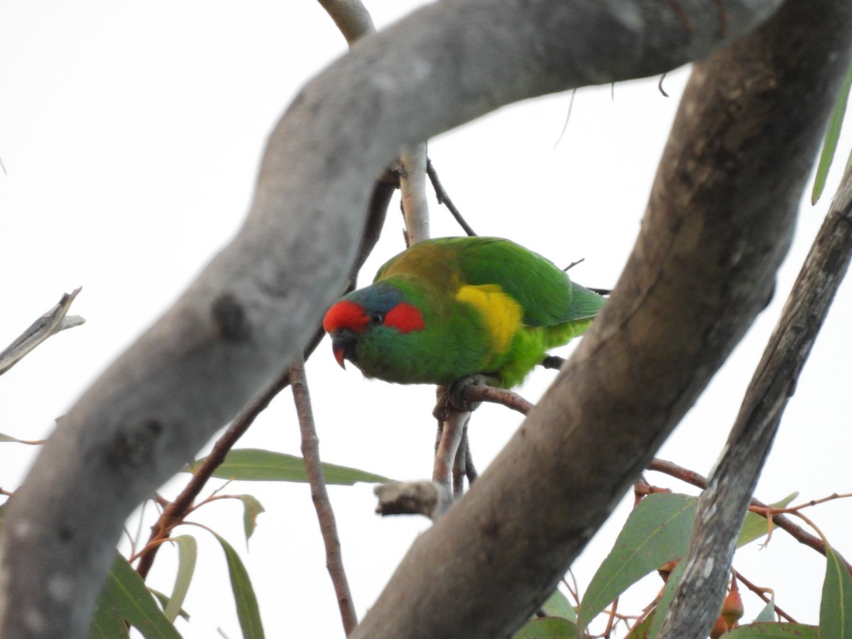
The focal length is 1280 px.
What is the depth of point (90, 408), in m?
0.294
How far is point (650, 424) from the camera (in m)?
0.354
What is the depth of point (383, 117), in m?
0.303
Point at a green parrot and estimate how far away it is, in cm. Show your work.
Location: (459, 314)
Opposite edges: (325, 329), (604, 298)
Apparent span = √((604 − 325)² + (329 − 298)²) = 281 px
Physical span ≈ 16.1 cm
Distance = focal length × physical span / apparent span = 1280 × 16.1 / 281 = 73.3 cm
